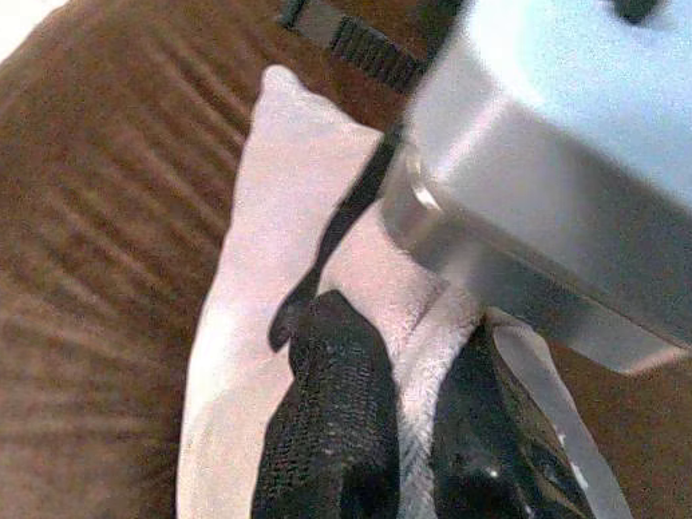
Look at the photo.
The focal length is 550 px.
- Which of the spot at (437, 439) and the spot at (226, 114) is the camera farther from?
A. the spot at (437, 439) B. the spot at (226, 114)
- B
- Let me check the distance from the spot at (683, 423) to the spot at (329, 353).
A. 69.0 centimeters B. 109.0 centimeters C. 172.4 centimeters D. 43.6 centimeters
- D
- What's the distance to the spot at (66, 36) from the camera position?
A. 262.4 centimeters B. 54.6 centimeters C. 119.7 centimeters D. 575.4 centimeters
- B
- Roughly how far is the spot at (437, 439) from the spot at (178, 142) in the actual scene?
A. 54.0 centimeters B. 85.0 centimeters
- A
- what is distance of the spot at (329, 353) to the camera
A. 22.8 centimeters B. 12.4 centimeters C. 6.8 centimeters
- C
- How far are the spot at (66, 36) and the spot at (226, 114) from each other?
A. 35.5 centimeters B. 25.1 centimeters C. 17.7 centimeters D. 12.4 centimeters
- C
